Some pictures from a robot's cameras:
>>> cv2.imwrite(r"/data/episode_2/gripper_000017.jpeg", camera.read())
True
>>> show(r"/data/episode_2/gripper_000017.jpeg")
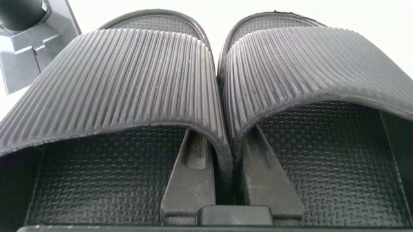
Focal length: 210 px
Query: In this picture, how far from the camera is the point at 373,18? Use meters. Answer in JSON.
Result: {"value_m": 0.357}
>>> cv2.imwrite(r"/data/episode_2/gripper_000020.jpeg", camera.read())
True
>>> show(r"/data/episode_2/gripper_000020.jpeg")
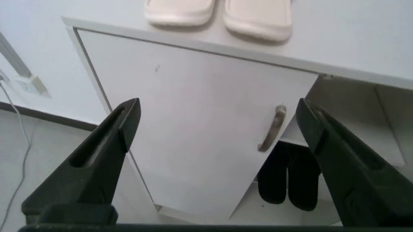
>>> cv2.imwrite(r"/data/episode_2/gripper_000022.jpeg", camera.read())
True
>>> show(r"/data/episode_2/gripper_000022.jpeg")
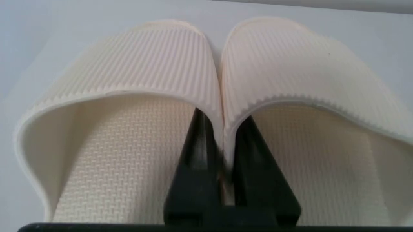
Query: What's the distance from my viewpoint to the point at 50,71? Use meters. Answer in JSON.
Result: {"value_m": 0.204}
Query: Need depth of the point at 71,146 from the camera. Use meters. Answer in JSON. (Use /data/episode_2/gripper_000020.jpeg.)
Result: {"value_m": 0.924}
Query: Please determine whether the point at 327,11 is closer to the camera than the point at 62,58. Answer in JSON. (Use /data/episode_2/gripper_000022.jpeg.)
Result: {"value": true}
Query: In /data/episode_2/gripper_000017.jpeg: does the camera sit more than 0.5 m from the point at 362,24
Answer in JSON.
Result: {"value": false}
